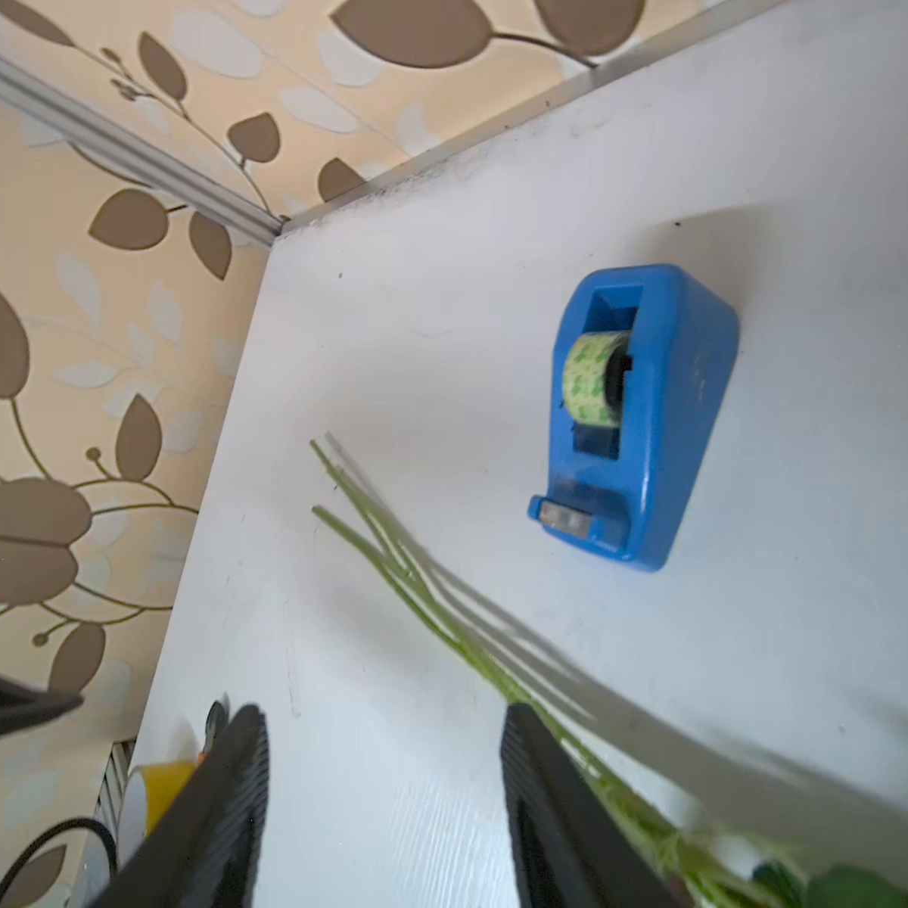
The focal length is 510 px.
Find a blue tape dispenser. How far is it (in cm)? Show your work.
Location: (648, 338)
Edges: (553, 383), (709, 434)
Size in pixels = sqrt((709 - 553)^2 + (434 - 383)^2) = 164 px
Physical size ≈ 6.6 cm
Distance from the camera = focal length * physical size / size in pixels = 510 * 6.6 / 164 = 20.5 cm
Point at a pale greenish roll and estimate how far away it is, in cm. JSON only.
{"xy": [587, 361], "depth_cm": 20.3}
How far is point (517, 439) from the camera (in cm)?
29.2
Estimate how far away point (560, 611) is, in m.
0.25
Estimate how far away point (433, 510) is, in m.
0.33
